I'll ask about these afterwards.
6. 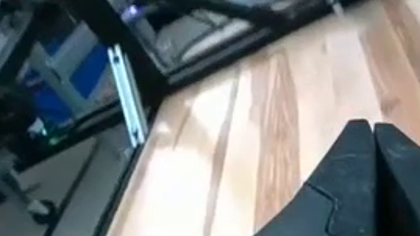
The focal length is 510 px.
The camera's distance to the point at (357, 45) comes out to 597 mm.
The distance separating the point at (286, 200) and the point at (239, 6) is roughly 382 mm.
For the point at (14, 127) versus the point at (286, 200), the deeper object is the point at (14, 127).
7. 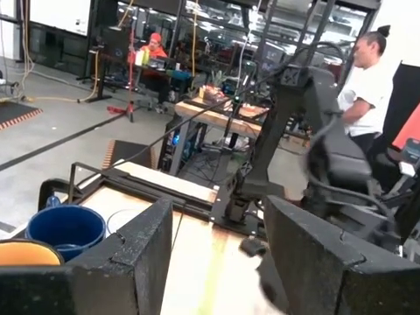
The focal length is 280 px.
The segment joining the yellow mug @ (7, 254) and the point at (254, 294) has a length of 437 mm.
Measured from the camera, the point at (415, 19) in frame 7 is 3973 mm away.
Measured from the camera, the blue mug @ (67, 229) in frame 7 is 443 mm away.
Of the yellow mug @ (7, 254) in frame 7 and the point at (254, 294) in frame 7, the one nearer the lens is the yellow mug @ (7, 254) in frame 7.
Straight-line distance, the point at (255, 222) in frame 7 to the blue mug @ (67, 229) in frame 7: 486 mm.
